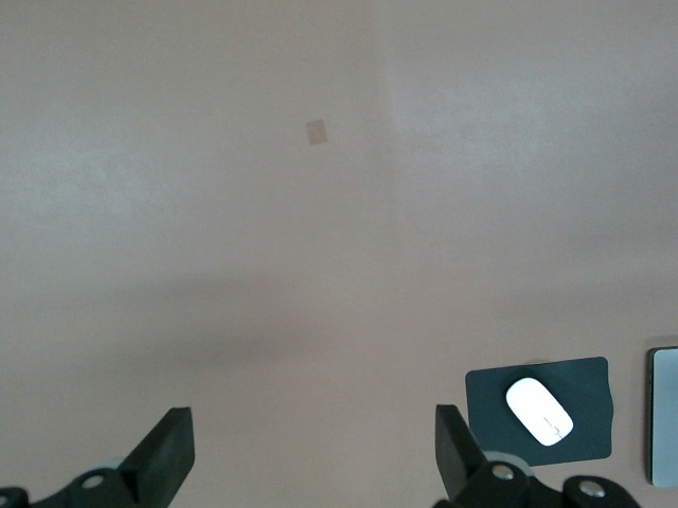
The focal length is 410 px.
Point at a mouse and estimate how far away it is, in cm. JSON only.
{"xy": [540, 411], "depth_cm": 57.6}
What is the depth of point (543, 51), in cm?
52.2
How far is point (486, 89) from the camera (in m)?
0.530
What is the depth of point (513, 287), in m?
0.569
